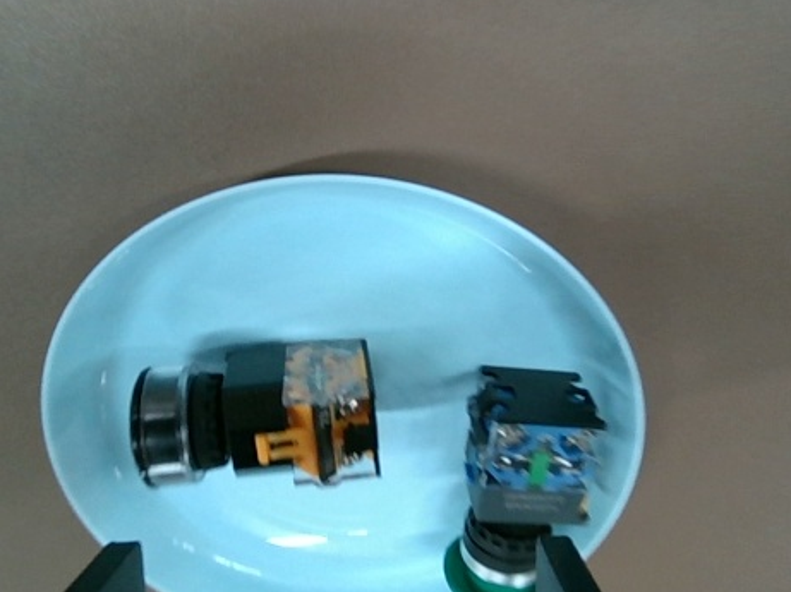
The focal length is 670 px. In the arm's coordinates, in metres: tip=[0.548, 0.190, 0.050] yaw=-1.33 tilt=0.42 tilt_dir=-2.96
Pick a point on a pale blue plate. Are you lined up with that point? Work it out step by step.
Pale blue plate: at (412, 268)
Going straight down, the gripper lands at: (351, 482)
Error right in the picture ~ 0.017 m
Error up in the picture ~ 0.049 m
Picture right, in the arm's axes = (cos(yaw), sin(yaw)) = (cos(-1.33), sin(-1.33)) = (0.238, -0.971)
Picture up, in the arm's axes = (-sin(yaw), cos(yaw)) = (0.971, 0.238)
Move = error right * picture right + error up * picture up = 0.017 * (0.238, -0.971) + 0.049 * (0.971, 0.238) = (0.052, -0.005) m
Goal = tip + move = (0.548, 0.190) + (0.052, -0.005) = (0.600, 0.185) m
Length of the move = sqrt(0.052**2 + (-0.005)**2) = 0.052 m
Lined up (within 0.02 m)? 0.052 >= 0.02, so no
